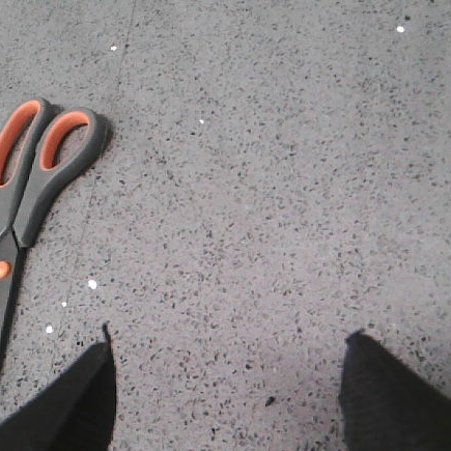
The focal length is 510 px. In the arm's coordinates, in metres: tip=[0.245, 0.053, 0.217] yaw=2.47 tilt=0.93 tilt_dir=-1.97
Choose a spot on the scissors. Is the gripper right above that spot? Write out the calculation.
Scissors: pixel (22, 219)
Where the gripper would land: (329, 439)
Gap right in the image: about -0.159 m
Gap up in the image: about 0.131 m
Image right, in the arm's axes = (cos(yaw), sin(yaw)) = (cos(2.47), sin(2.47)) = (-0.783, 0.622)
Image up, in the arm's axes = (-sin(yaw), cos(yaw)) = (-0.622, -0.783)
Move = gap right * image right + gap up * image up = -0.159 * (-0.783, 0.622) + 0.131 * (-0.622, -0.783) = (0.043, -0.201) m
New position = tip + move = (0.245, 0.053) + (0.043, -0.201) = (0.288, -0.148) m
Length of the move = sqrt(0.043^2 + (-0.201)^2) = 0.206 m
Lined up (within 0.02 m)? 0.206 >= 0.02, so no
